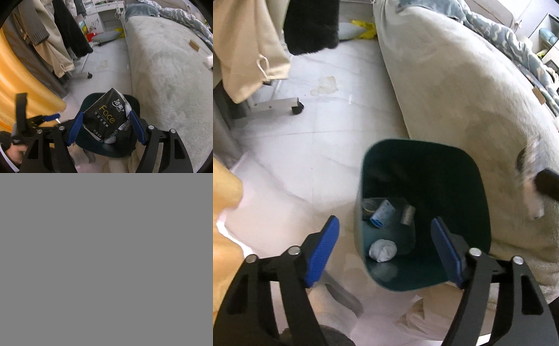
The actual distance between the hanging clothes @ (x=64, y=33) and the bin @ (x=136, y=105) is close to 53.5 cm.
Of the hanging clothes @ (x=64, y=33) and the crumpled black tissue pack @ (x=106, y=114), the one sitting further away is the hanging clothes.
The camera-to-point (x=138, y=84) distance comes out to 24.3 cm.
